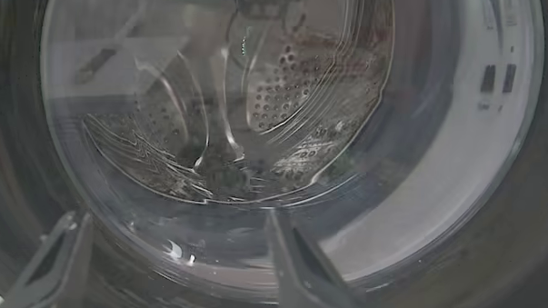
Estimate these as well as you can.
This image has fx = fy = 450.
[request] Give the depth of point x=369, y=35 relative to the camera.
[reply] about 39 centimetres
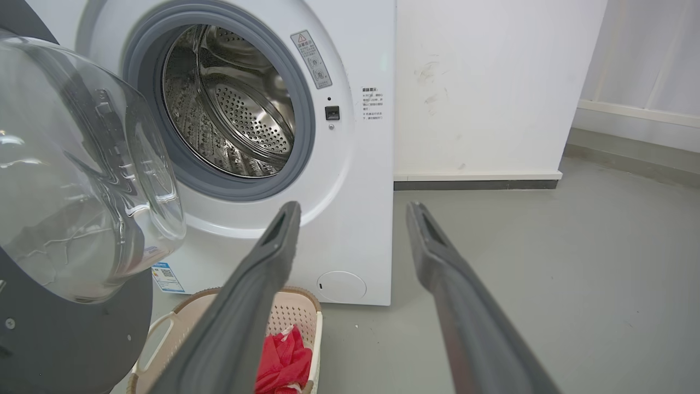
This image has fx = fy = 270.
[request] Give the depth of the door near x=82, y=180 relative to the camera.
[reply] about 22 centimetres
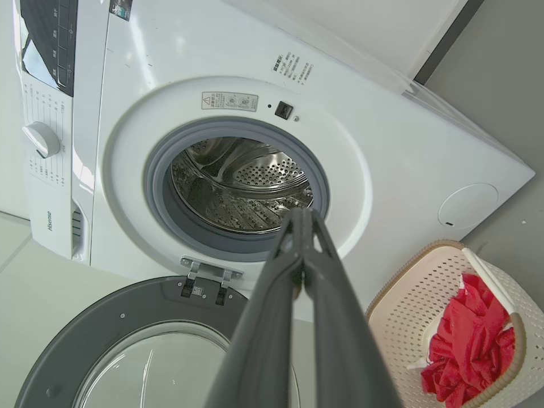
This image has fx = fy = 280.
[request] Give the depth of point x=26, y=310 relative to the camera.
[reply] about 107 centimetres
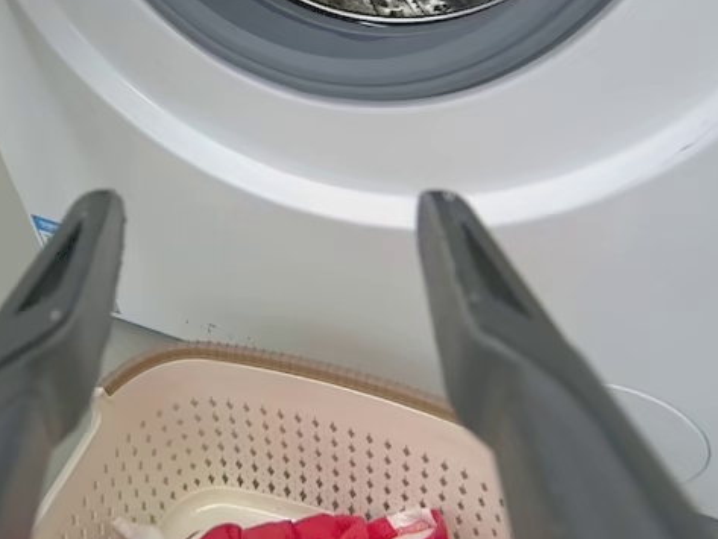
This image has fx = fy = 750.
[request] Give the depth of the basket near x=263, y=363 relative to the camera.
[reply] about 53 centimetres
